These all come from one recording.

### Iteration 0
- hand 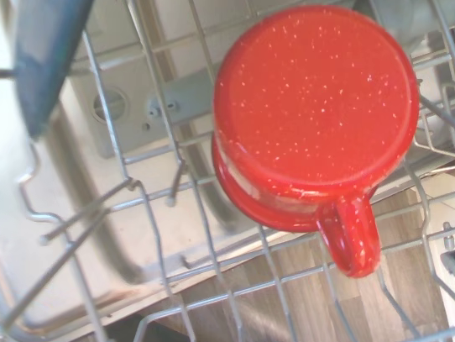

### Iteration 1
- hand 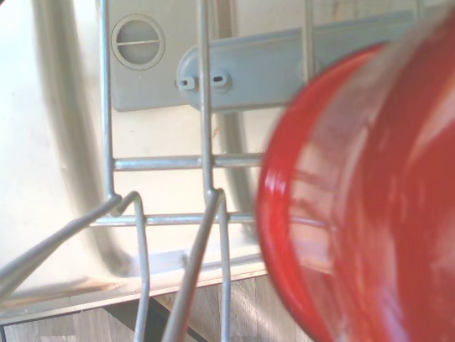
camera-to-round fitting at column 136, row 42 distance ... 36.1 cm
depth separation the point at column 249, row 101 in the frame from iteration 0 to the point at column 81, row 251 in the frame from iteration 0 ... 31.7 cm
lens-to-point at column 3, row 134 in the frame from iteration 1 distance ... 36.9 cm
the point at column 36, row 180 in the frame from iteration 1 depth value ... 37.8 cm
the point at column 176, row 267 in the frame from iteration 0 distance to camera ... 55.6 cm
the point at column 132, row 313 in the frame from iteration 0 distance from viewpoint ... 55.5 cm
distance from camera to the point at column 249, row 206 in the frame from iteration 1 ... 45.3 cm
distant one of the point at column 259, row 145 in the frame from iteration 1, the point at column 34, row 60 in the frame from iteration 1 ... The point at column 259, row 145 in the frame from iteration 1
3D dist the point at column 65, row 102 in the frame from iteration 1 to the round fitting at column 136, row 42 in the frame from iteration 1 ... 6.9 cm
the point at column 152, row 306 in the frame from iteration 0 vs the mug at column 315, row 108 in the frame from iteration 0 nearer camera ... The mug at column 315, row 108 in the frame from iteration 0
